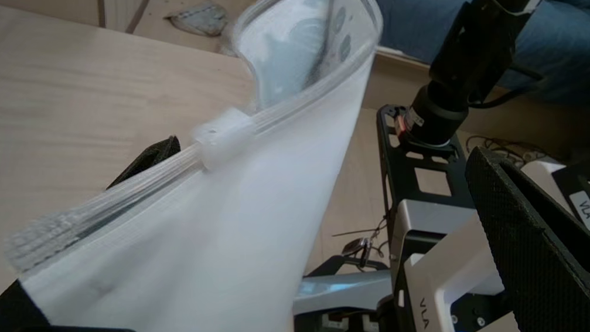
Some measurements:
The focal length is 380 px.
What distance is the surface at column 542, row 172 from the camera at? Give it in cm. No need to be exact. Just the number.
31
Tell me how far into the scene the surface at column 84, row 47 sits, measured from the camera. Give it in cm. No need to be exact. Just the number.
34
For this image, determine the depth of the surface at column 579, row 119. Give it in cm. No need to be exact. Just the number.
168
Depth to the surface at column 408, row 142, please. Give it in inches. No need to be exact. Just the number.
25
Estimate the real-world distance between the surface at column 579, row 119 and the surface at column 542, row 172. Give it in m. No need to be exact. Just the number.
1.73
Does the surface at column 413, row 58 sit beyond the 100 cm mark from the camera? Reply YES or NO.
YES
